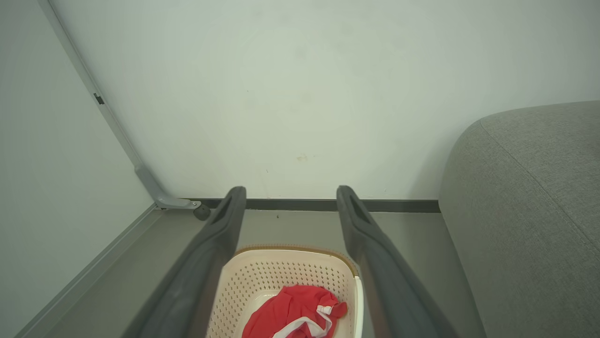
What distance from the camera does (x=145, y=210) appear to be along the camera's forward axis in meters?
0.855

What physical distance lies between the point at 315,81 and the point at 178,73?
1.262 feet

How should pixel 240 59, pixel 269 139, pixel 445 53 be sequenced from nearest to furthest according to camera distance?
1. pixel 445 53
2. pixel 240 59
3. pixel 269 139

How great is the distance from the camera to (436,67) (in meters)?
0.464

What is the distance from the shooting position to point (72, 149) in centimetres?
63.2

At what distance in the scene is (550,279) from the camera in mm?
216

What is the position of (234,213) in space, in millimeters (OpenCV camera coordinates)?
(-27, 11, 92)

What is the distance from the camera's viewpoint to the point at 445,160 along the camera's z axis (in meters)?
0.578

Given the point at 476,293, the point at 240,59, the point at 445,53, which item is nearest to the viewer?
the point at 476,293

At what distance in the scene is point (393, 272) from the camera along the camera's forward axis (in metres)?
0.067

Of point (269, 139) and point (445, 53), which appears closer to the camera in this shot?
point (445, 53)

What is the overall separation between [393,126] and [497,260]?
0.361 metres

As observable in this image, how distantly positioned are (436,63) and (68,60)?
976 millimetres

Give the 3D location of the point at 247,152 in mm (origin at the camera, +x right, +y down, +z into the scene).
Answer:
(-168, -107, 713)

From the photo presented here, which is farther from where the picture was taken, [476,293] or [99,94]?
[99,94]

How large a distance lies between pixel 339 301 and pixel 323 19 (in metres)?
0.613

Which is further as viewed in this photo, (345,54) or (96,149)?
(96,149)

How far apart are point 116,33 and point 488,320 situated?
102.5 centimetres

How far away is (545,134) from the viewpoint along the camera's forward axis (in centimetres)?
31.2

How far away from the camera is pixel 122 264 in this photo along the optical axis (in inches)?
29.55

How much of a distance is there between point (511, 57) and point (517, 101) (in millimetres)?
93

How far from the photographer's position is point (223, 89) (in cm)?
61.3

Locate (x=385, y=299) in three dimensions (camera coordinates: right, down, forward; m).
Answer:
(0.023, 0.031, 0.062)
